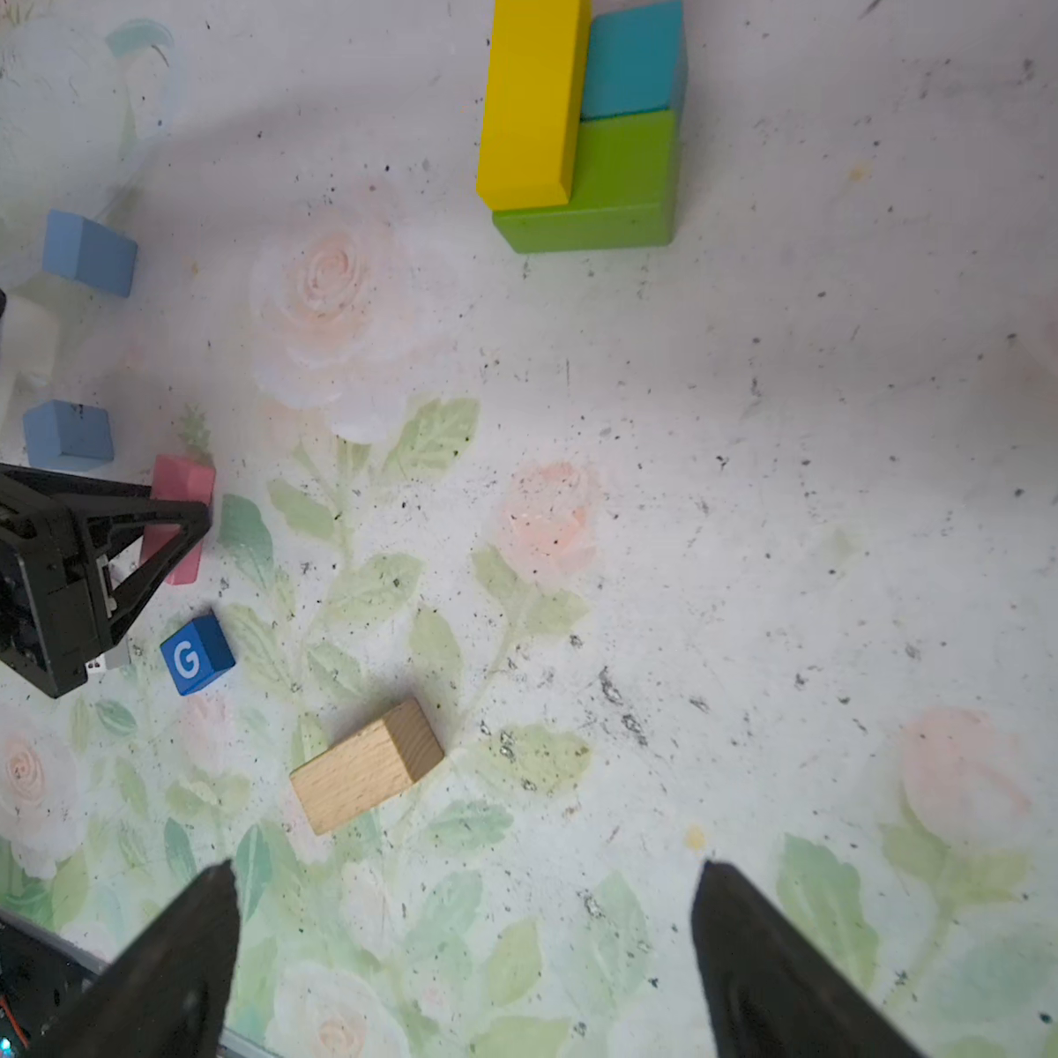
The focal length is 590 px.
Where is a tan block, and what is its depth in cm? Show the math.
Position in the image: (366, 763)
Edges: (303, 811), (431, 728)
Size in pixels = √((431 - 303)² + (811 - 728)²) = 153 px
True size ≈ 6.7 cm
Distance from the camera = focal length × true size / size in pixels = 590 × 6.7 / 153 = 25.8 cm
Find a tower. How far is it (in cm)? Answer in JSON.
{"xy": [589, 137], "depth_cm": 19.9}
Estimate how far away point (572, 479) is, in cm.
23.9
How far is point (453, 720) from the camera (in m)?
0.27
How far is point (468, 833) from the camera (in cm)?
26.6
